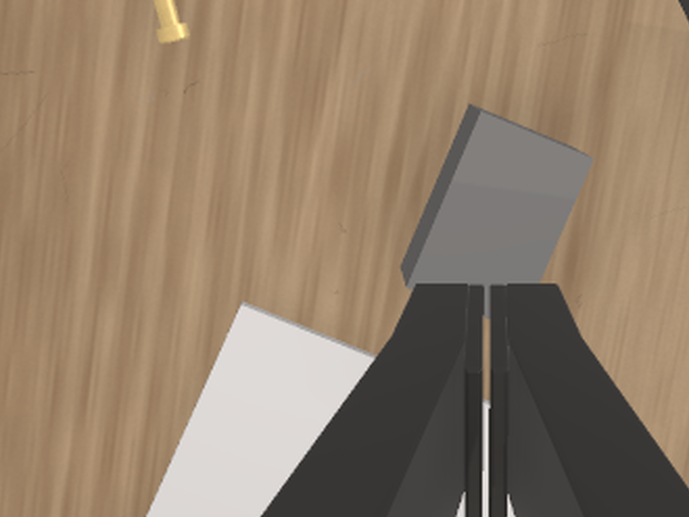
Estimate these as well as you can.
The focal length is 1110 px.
depth of the block located at [495, 207]
[A] 0.219 m [B] 0.103 m
=> A
Estimate the distance from the camera to the spot at pixel [124, 151].
[A] 0.436 m [B] 0.234 m
=> B
Estimate depth: the spot at pixel [610, 167].
[A] 0.236 m [B] 0.137 m
=> A
Camera distance of the spot at pixel [78, 174]?
[A] 0.235 m [B] 0.485 m [C] 0.696 m [D] 0.337 m
=> A
What distance separates the spot at pixel [249, 15] from the camera?
[A] 1.395 m [B] 0.228 m [C] 0.417 m [D] 0.763 m
=> B
Estimate the distance from the camera to the spot at pixel [226, 301].
[A] 0.241 m [B] 0.110 m [C] 0.531 m
=> A
In this photo, does the spot at pixel [178, 26] lie less than 0.1 m from the point the shot was taken from?
[A] No [B] Yes
=> A
